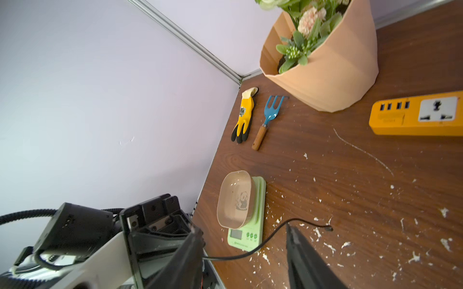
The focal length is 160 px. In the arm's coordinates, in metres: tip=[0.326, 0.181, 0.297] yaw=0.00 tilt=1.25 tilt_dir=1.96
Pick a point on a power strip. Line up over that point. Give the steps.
Power strip: pixel (430, 114)
Where the gripper would land: (380, 257)
Gap right in the image ≈ 0.134 m
Gap up in the image ≈ 0.159 m
Image right, in the arm's axes = (cos(yaw), sin(yaw)) = (cos(0.00), sin(0.00)) = (1.000, 0.000)
Image up, in the arm's axes = (-sin(yaw), cos(yaw)) = (0.000, 1.000)
Move = gap right × image right + gap up × image up = 0.134 × (1.000, 0.000) + 0.159 × (0.000, 1.000) = (0.134, 0.159) m
Goal = tip + move = (0.326, 0.181) + (0.134, 0.159) = (0.460, 0.340) m
Length of the move = √(0.134² + 0.159²) = 0.208 m
Lined up to begin with (within 0.02 m)? 0.208 ≥ 0.02, so no
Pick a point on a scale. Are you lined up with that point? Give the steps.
Scale: pixel (245, 238)
Where the gripper would land: (380, 257)
Gap right in the image ≈ -0.281 m
Gap up in the image ≈ 0.048 m
Image right, in the arm's axes = (cos(yaw), sin(yaw)) = (cos(0.00), sin(0.00)) = (1.000, 0.000)
Image up, in the arm's axes = (-sin(yaw), cos(yaw)) = (0.000, 1.000)
Move = gap right × image right + gap up × image up = -0.281 × (1.000, 0.000) + 0.048 × (0.000, 1.000) = (-0.281, 0.048) m
Goal = tip + move = (0.326, 0.181) + (-0.281, 0.048) = (0.045, 0.229) m
Length of the move = √((-0.281)² + 0.048²) = 0.285 m
Lined up (within 0.02 m)? 0.285 ≥ 0.02, so no
